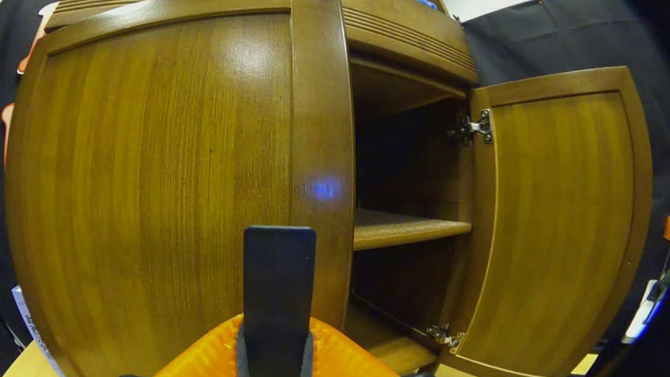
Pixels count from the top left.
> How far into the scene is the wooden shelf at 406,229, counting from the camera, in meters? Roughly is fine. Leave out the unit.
0.33
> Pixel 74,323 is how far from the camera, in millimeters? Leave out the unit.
127
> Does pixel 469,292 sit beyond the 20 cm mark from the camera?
Yes
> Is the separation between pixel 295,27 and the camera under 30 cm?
Yes
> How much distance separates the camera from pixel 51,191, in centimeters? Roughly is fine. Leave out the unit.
12
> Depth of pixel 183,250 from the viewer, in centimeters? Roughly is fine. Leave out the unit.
15
